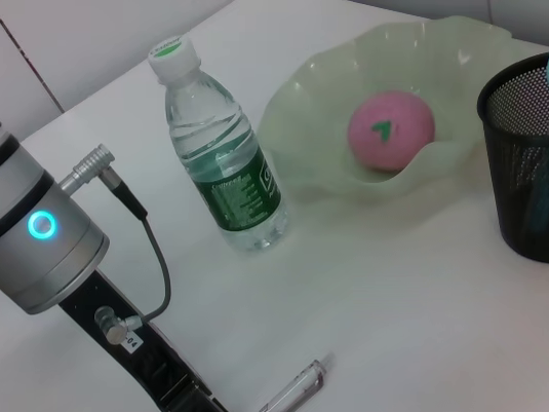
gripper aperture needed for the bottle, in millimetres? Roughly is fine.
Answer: 60
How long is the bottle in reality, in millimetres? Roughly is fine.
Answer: 183
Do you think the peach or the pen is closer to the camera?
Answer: pen
